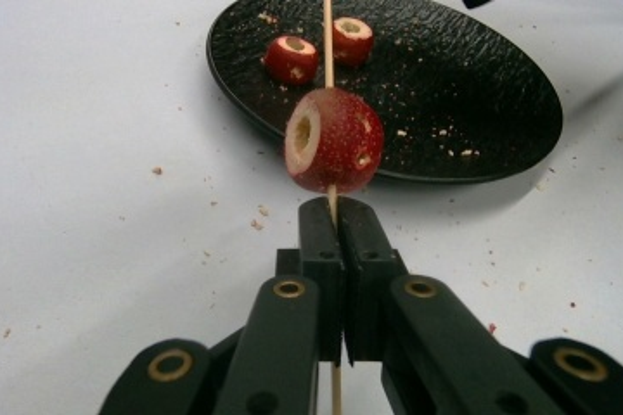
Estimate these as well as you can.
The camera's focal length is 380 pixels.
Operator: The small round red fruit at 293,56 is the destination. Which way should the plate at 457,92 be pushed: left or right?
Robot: left
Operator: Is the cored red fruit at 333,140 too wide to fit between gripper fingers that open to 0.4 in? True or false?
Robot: True
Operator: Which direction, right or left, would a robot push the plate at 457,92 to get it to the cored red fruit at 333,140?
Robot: left
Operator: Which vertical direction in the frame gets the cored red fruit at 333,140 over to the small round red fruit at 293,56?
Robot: up
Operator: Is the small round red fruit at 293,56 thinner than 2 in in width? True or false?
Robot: True
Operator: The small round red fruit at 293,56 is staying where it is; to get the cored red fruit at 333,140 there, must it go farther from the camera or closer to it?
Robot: farther
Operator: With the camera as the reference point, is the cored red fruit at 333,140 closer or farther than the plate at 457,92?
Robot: closer
